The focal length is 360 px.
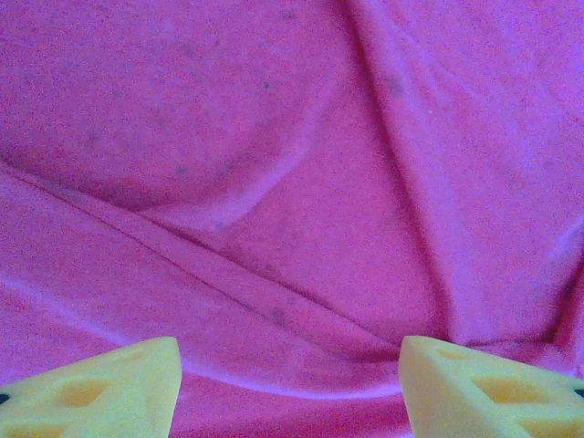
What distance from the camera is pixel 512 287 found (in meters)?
0.255

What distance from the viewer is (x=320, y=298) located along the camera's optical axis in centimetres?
19.7

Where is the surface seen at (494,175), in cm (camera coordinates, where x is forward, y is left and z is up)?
(22.8, -13.3, 2.9)

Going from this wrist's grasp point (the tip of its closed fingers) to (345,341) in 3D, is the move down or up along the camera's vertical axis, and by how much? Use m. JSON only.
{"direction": "down", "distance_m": 0.036}

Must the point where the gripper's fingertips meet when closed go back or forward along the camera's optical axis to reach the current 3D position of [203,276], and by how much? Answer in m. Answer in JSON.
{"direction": "forward", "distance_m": 0.077}

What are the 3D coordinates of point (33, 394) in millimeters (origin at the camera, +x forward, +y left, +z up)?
(63, 45, -31)

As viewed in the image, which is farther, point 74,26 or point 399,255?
point 399,255

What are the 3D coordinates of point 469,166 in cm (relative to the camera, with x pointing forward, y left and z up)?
(21.9, -11.2, 3.3)

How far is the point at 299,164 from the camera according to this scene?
178 mm

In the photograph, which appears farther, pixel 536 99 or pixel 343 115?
pixel 536 99

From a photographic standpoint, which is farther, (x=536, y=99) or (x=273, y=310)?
(x=536, y=99)

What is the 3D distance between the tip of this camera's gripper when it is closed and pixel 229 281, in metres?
0.088

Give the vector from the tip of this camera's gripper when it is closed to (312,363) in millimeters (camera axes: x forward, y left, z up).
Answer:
(111, -14, -47)

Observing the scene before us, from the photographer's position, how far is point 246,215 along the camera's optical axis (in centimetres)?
17.2

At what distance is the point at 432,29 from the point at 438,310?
0.550ft

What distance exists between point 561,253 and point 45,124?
33.5 cm

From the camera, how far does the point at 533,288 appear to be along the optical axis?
0.865 feet

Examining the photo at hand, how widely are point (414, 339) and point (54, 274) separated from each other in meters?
0.141

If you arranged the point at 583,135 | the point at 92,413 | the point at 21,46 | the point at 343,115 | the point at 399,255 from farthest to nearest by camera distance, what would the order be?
the point at 583,135 → the point at 399,255 → the point at 343,115 → the point at 21,46 → the point at 92,413

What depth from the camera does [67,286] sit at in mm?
149

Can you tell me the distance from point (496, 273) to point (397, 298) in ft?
0.274

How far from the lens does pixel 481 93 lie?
212 millimetres

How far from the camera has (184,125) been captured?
154 mm

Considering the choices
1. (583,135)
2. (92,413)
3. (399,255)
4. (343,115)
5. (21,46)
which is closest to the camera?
(92,413)

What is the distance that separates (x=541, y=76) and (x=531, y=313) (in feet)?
0.556

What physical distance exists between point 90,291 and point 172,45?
0.109 metres

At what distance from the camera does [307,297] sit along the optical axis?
0.195 meters
